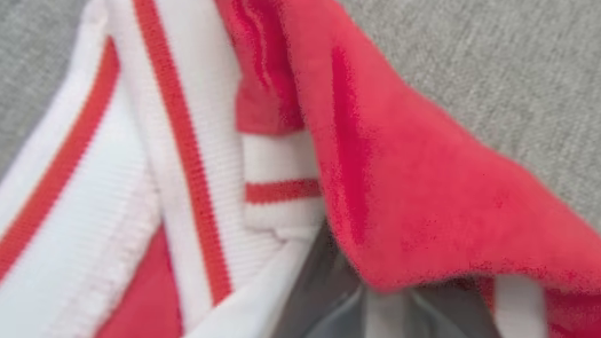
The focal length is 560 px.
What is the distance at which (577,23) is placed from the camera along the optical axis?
11.2 cm

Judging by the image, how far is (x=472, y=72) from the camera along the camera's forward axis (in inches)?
4.03

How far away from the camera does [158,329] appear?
87 mm

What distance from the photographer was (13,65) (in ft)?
0.28

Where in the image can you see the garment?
(433,197)

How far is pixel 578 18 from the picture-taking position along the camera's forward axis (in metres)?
0.11

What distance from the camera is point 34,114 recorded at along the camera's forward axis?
0.280 ft

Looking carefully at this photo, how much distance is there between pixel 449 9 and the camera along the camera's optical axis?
0.10 meters

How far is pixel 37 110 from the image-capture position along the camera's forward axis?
0.280ft

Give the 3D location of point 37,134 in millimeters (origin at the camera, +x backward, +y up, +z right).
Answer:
(-85, 5, -38)
